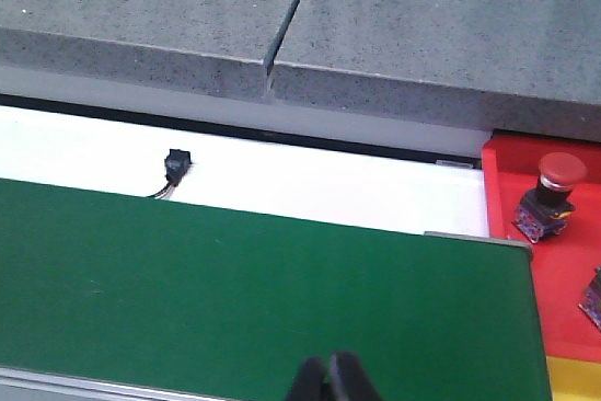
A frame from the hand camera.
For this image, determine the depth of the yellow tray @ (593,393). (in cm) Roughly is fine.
39 centimeters.
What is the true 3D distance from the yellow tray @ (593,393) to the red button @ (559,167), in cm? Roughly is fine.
18 centimeters.
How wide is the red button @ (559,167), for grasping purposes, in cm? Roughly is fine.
3 centimeters.
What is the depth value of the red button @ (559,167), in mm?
441 millimeters.
